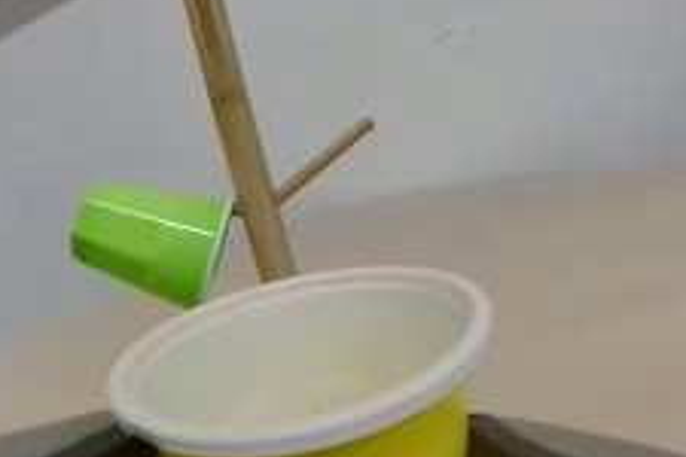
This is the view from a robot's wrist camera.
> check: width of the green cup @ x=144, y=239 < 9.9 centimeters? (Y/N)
Y
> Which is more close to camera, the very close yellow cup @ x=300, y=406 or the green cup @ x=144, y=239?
The very close yellow cup
